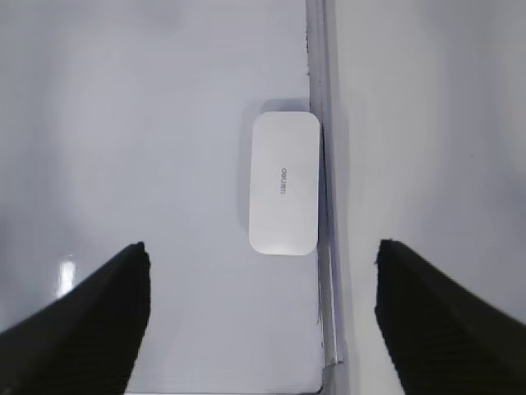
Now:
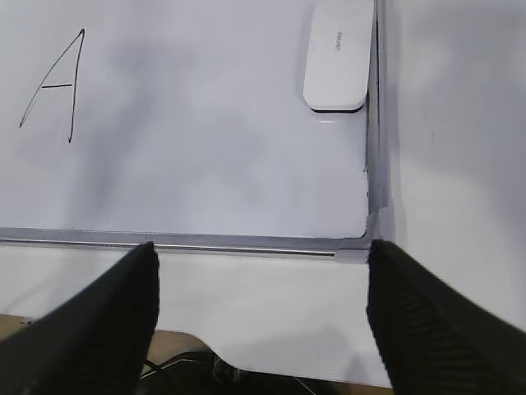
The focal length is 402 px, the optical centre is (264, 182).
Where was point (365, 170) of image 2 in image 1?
[318, 321]
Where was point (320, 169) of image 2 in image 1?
[274, 317]
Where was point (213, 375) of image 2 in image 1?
out of view
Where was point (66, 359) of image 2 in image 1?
on the gripper
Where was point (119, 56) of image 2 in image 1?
[26, 163]
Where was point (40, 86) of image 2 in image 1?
out of view
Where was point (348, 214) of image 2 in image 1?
[305, 367]
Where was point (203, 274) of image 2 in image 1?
out of view
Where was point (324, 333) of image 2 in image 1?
out of view
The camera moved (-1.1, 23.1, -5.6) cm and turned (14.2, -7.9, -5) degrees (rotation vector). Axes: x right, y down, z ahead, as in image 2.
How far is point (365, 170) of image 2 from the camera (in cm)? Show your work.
Match in image 1: (318, 321)
Lens distortion: small
Corrected for the turn = (318, 321) rotated by (-14.2, 7.9, 5) degrees = (368, 460)
Shift in y = 460 - 170 = 290 px
Pixels from centre = 460 - 182 = 278 px
Depth = (focal length * move down - pixels from centre * move ahead) / shift = (402 * 23.1 - 278 * (-5.6)) / 290 = (9286.2 - (-1556.8)) / 290 = 10843 / 290 = 37.4 cm
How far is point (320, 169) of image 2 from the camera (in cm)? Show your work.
Match in image 1: (274, 317)
Lens distortion: small
Corrected for the turn = (274, 317) rotated by (-14.2, 7.9, 5) degrees = (317, 446)
Shift in y = 446 - 169 = 277 px
Pixels from centre = 446 - 182 = 264 px
Depth = (focal length * move down - pixels from centre * move ahead) / shift = (402 * 23.1 - 264 * (-5.6)) / 277 = (9286.2 - (-1478.4)) / 277 = 10764.6 / 277 = 38.9 cm
